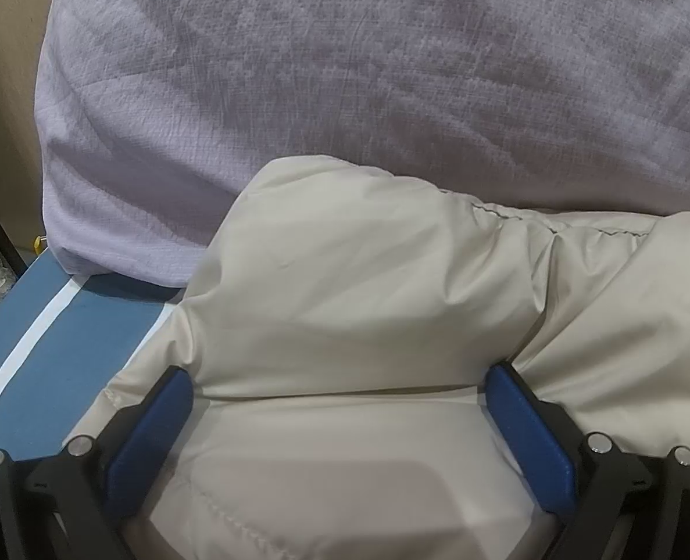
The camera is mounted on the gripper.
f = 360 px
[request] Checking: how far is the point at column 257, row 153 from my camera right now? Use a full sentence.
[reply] The camera's distance to the point at column 257, row 153 comes out to 14.7 cm.
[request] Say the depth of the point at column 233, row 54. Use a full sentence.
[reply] The point at column 233, row 54 lies at roughly 12.4 cm from the camera.
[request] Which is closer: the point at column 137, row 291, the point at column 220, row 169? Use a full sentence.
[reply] Of the point at column 137, row 291 and the point at column 220, row 169, nearest the camera position is the point at column 220, row 169.
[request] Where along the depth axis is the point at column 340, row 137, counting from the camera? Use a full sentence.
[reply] The point at column 340, row 137 sits 13.6 cm from the camera.
